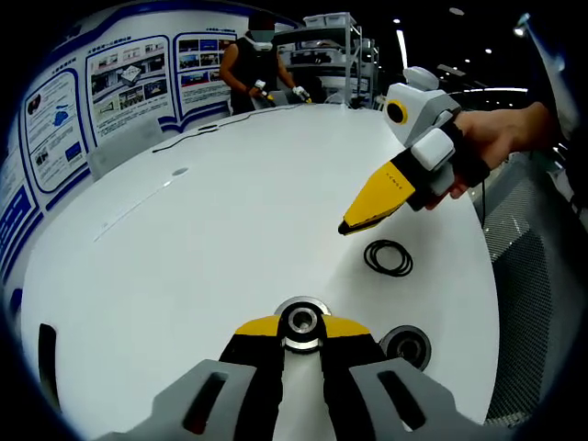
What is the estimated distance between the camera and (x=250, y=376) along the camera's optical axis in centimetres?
4.9

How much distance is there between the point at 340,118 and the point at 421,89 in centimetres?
73.7

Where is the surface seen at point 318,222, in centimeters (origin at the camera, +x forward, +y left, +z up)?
(22.9, -2.3, 0.3)

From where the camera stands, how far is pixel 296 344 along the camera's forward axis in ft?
0.358

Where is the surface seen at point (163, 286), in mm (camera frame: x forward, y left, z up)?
(159, 139, -62)

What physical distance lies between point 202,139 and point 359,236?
67.1cm

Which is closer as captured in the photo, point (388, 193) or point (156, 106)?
point (388, 193)

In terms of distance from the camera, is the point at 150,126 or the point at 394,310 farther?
the point at 150,126

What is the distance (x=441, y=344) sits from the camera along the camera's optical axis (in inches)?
4.18

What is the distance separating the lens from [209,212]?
0.823 ft

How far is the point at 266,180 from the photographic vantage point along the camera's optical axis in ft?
1.034

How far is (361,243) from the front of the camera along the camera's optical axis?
201 millimetres

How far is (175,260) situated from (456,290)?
306mm

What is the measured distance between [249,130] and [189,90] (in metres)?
1.794

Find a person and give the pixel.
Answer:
[253,60]

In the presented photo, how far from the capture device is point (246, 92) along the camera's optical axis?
111.5cm

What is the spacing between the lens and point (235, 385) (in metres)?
0.044

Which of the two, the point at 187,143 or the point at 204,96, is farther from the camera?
the point at 204,96
